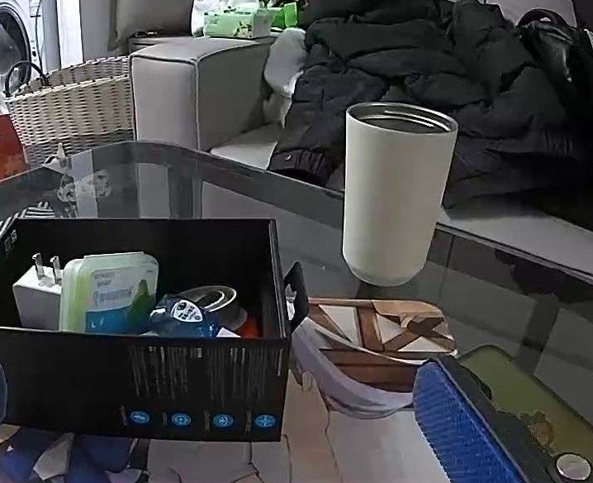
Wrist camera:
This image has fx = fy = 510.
I want to know how far the green case seen at x=109, y=293 is from the cream tumbler seen at x=398, y=198. [centimeters]

20.6 centimetres

Looking at this photo, is the cream tumbler seen at x=398, y=198 farther from the camera than the point at x=281, y=407?

Yep

Is the gap between the camera and the green case seen at x=109, y=293 smaller than 10 centimetres?

Nope

How far does the blue packet seen at x=183, y=318 lie from the point of view of this shot (centimeters)?

26.7 centimetres

I want the one farther from the camera, the point at x=489, y=362 or the point at x=505, y=104.

The point at x=505, y=104

between the point at x=135, y=83 and the point at x=328, y=182 which is further from camera

The point at x=135, y=83

Depth to the point at x=188, y=281, please. [centimeters]

33.0 centimetres

